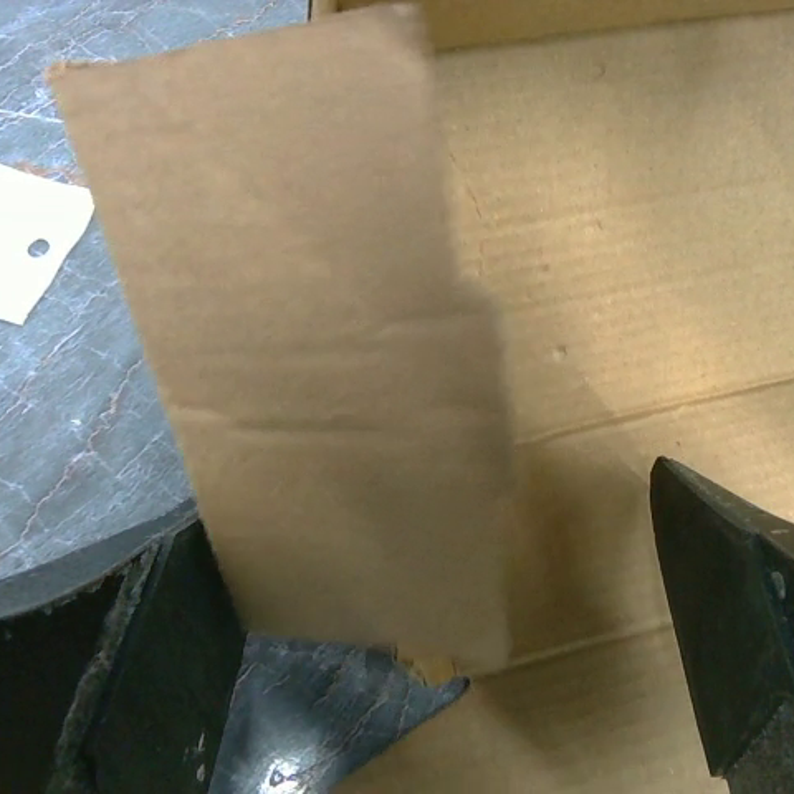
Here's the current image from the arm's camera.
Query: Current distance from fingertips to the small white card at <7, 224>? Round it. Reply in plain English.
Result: The Euclidean distance from the gripper fingertips to the small white card at <7, 224> is 15 centimeters.
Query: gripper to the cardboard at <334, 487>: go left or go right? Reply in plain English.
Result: The lateral correction needed for the cardboard at <334, 487> is to the left.
